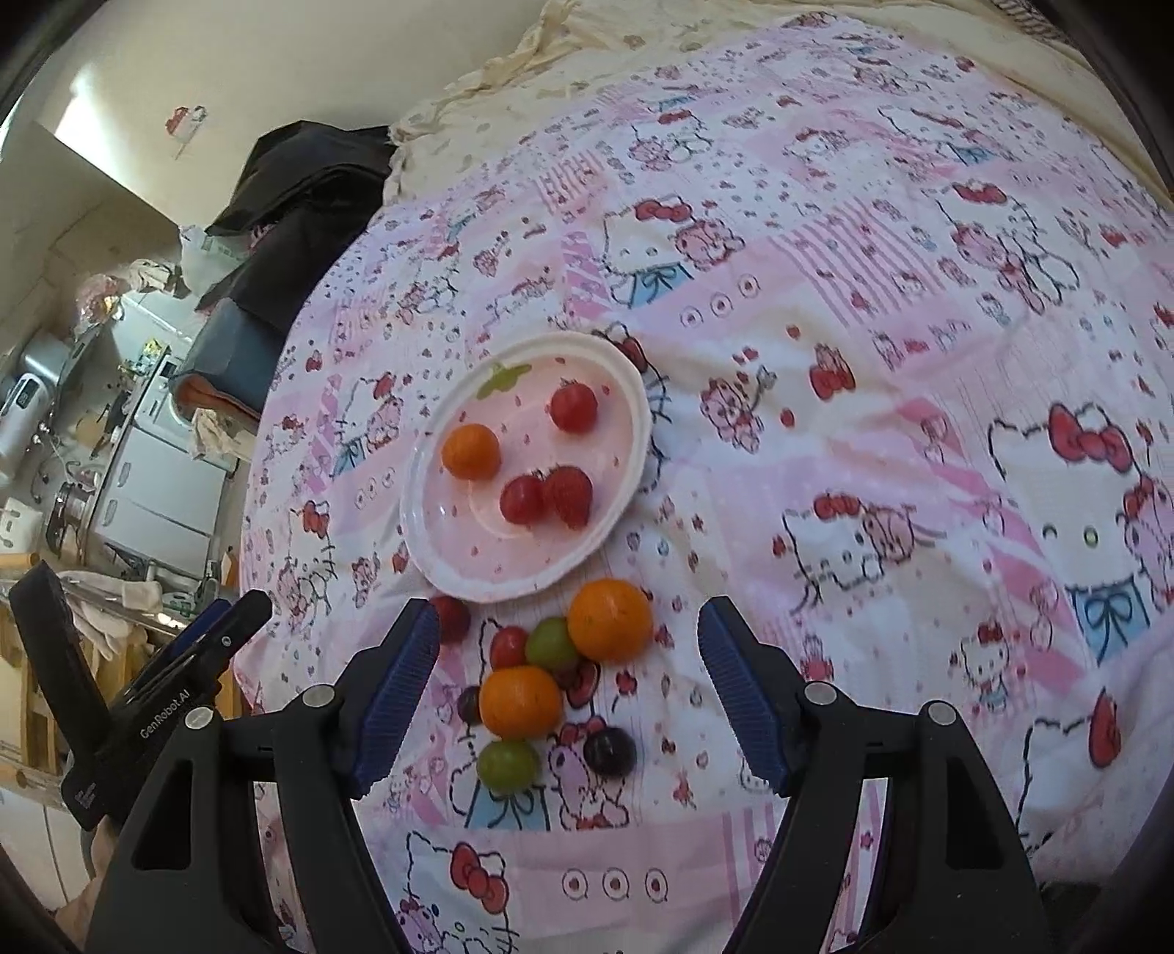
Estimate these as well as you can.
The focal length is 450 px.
[request] Turn the image a quarter turn counterclockwise. Which of the small red tomato at (572, 405) or the large round orange at (609, 617) would then be further right?
[reply] the large round orange
[request] Reading the picture upward from its lower edge, which comes last, the large round orange at (609, 617) or the small red tomato at (572, 405)?
[reply] the small red tomato
